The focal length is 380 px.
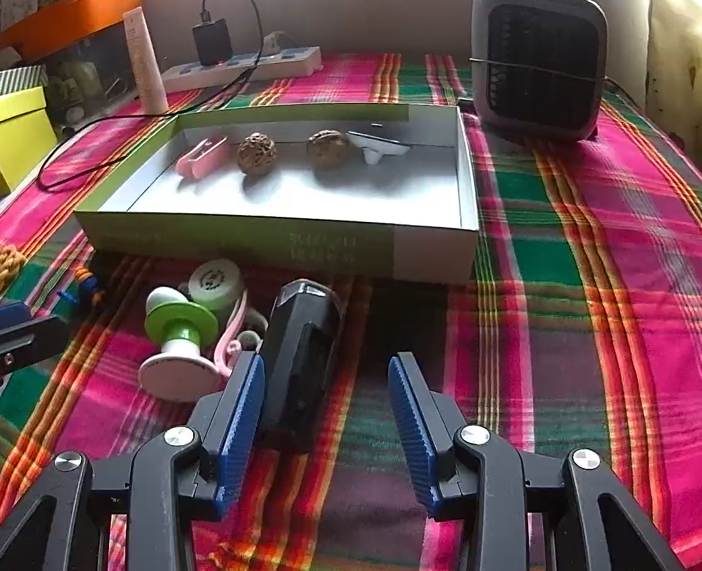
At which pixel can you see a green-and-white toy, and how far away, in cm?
(180, 328), 14.8 cm

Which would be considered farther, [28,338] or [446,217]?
[446,217]

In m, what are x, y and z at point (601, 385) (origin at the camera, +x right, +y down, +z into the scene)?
(0.112, 0.045, 0.140)

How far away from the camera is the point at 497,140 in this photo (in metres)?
0.29

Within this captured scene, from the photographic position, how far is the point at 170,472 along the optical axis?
64 millimetres

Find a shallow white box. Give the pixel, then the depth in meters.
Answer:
(425, 247), 0.170 meters

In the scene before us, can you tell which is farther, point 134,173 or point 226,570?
point 134,173

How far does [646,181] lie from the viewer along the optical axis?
246mm

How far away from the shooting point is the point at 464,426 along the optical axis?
0.279ft

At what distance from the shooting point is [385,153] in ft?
0.82

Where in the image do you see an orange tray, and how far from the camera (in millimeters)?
(76, 10), 345 millimeters

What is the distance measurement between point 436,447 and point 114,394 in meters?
0.15

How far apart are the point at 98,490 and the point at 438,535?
0.11 metres

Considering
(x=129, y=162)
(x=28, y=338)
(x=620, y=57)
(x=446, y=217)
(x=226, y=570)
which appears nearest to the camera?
(x=226, y=570)

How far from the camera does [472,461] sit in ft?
0.24

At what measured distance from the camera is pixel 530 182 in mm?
244

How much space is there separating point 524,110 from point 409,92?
0.15m

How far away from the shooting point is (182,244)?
198 mm

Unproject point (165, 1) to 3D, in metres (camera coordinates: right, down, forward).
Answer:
(-0.329, -0.515, 0.493)

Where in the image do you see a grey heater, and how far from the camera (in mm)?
(537, 60), 240 mm

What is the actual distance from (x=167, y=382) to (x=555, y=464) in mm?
136
